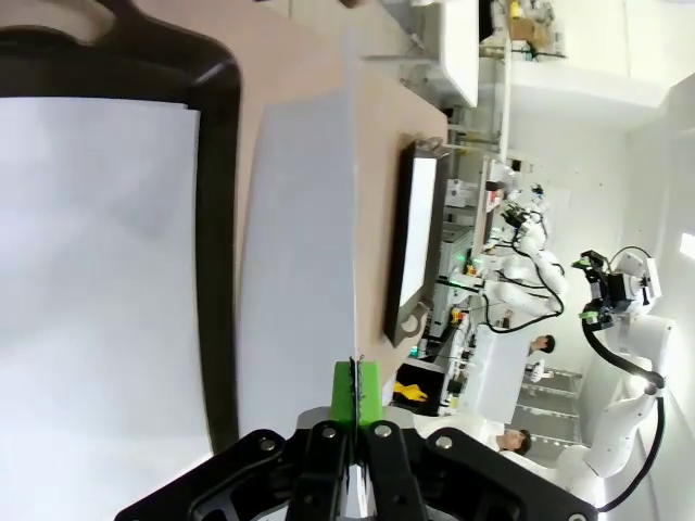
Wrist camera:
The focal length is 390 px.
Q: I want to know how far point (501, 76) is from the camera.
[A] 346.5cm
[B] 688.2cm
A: [A] 346.5cm
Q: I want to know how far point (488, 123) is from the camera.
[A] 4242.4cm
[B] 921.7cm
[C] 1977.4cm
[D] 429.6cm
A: [D] 429.6cm
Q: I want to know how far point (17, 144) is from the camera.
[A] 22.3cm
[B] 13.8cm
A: [B] 13.8cm
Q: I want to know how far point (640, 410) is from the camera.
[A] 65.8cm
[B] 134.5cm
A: [A] 65.8cm
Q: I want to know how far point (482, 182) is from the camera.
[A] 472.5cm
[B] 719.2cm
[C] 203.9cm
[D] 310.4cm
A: [C] 203.9cm
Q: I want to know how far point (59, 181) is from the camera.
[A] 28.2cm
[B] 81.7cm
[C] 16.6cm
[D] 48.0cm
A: [C] 16.6cm
